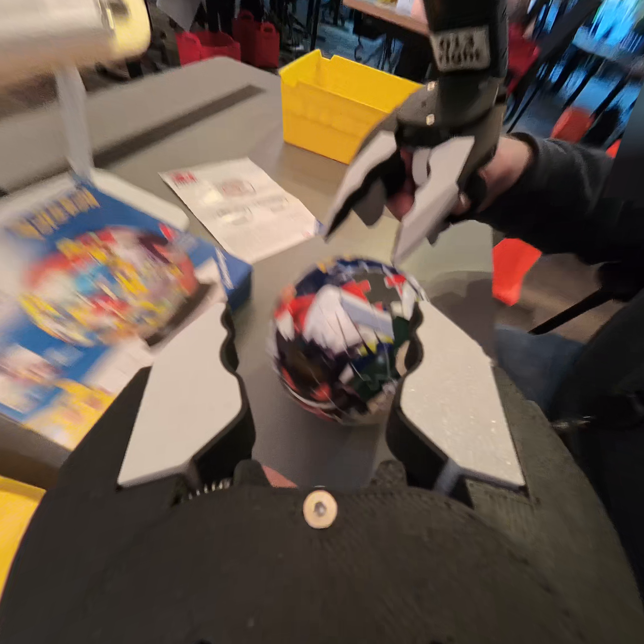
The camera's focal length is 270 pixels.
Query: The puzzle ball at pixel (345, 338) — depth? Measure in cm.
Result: 16
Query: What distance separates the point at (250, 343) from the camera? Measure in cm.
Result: 28
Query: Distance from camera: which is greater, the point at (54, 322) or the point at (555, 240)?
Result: point at (555, 240)
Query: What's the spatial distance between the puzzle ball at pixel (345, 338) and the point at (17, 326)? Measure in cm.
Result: 23
